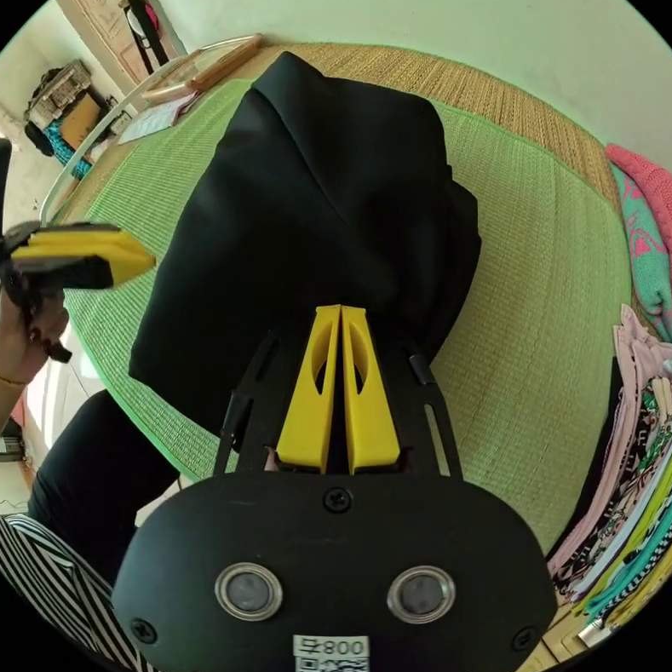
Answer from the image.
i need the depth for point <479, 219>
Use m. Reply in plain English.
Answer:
Point <479, 219> sits about 0.337 metres away.
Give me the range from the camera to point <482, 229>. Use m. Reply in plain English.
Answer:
0.335 metres or so.
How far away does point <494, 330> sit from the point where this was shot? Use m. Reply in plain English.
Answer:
0.314 metres from the camera.
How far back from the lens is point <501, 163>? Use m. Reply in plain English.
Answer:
Approximately 0.345 metres.
